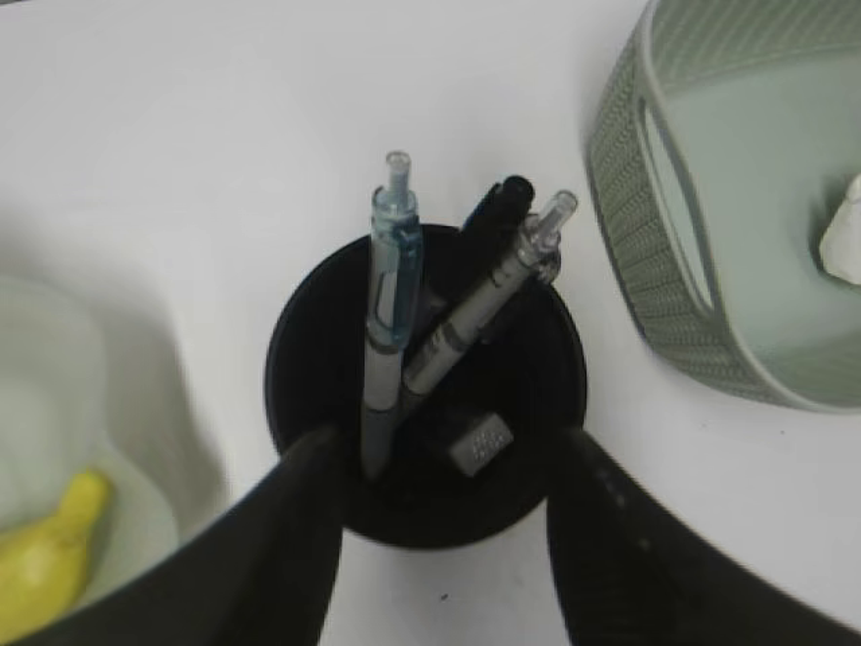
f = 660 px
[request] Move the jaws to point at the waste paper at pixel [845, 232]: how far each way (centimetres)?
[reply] right: 16.9; up: 0.1
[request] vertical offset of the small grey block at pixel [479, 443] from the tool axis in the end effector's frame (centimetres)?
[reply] down: 2.8
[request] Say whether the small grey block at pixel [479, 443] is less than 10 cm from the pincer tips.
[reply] Yes.
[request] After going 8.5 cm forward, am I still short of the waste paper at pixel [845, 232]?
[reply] Yes.
